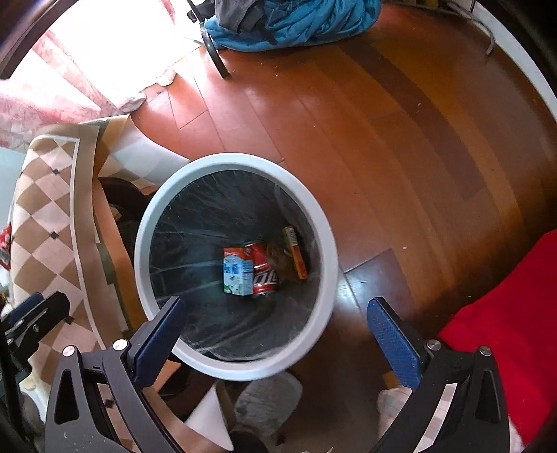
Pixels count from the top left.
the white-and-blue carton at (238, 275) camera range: 15.0 inches
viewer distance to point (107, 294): 9.3 inches
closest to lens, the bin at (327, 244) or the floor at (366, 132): the bin
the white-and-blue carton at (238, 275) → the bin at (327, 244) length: 9.2 inches
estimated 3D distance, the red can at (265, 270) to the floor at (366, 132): 16.0 inches
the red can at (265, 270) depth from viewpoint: 16.4 inches
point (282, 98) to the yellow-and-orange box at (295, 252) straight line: 17.2 inches
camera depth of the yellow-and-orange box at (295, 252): 15.5 inches
